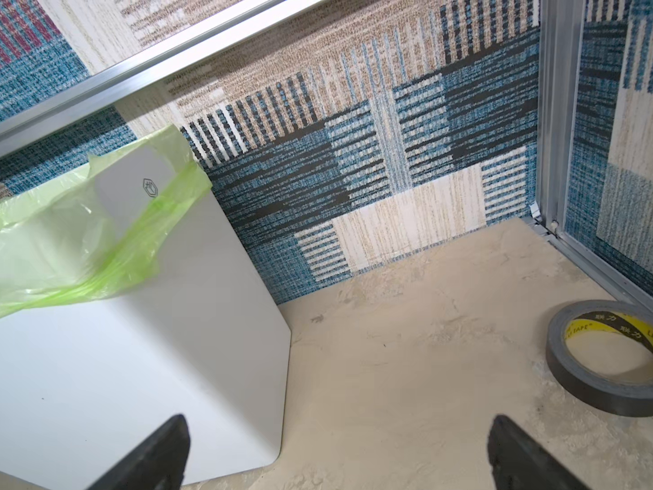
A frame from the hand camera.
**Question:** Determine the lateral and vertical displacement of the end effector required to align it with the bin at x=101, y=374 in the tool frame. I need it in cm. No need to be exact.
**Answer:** Left 18 cm, then down 9 cm

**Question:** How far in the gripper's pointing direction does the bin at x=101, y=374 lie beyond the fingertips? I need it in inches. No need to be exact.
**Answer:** 4 in

